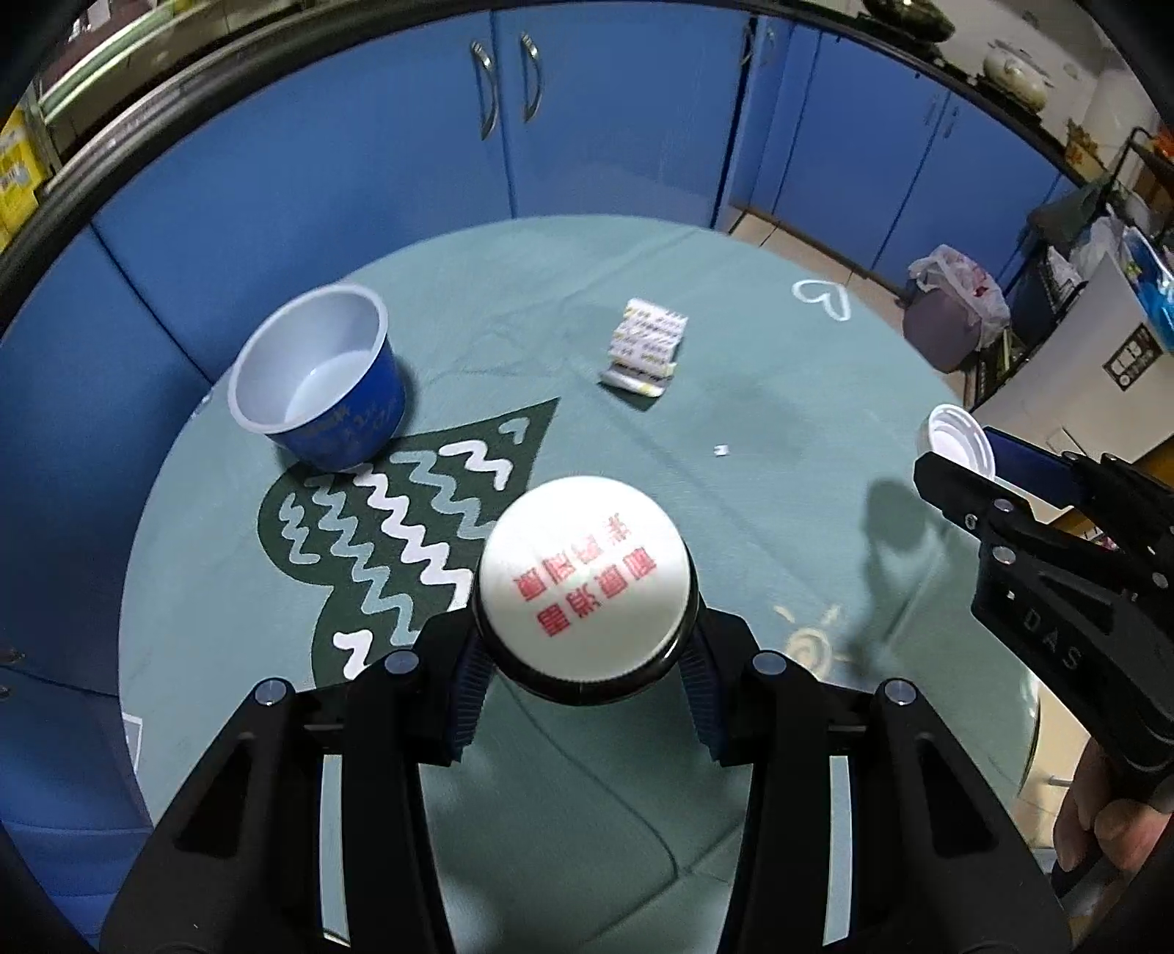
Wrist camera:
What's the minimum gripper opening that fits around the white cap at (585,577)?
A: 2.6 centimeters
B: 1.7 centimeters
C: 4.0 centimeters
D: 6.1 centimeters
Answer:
C
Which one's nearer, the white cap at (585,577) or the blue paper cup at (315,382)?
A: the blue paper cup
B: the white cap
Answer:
B
